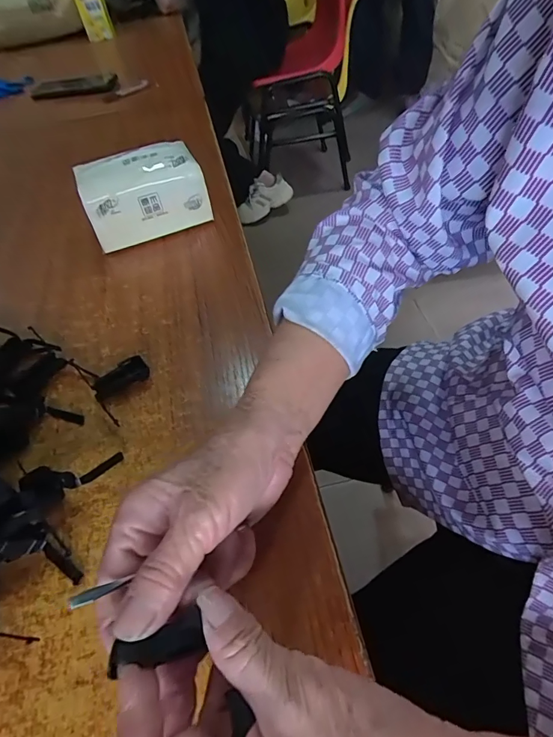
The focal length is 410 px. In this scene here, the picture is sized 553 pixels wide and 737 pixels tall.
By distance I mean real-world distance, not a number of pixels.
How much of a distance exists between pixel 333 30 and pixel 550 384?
1.679m

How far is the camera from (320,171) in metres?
1.549

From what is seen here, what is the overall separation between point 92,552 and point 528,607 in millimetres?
301

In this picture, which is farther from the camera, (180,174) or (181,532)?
(180,174)

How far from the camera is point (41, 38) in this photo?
1.263m

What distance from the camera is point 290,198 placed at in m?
1.479

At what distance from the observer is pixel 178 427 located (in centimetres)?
32.5

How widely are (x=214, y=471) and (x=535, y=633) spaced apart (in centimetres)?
26.7

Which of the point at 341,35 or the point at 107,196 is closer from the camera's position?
the point at 107,196

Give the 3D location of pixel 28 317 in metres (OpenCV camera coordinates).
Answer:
(-0.251, -0.052, 0.416)

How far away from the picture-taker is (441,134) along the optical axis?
0.797 ft

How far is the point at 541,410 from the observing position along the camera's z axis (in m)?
0.267

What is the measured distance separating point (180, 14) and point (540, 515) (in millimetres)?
1582

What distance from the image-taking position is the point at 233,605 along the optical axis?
0.181 meters

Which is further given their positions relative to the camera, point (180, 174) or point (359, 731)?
point (180, 174)

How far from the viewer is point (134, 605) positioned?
0.585ft

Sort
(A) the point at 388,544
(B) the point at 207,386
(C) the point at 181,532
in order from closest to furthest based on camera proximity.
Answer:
1. (C) the point at 181,532
2. (B) the point at 207,386
3. (A) the point at 388,544

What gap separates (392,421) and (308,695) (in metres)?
0.319

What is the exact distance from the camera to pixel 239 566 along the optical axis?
227 millimetres

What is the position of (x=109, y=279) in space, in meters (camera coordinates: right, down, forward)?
(-0.182, -0.098, 0.449)

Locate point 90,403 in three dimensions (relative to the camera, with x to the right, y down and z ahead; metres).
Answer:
(-0.156, 0.030, 0.345)

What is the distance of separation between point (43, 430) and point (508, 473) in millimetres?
361

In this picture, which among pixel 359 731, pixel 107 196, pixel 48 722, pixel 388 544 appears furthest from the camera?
pixel 388 544
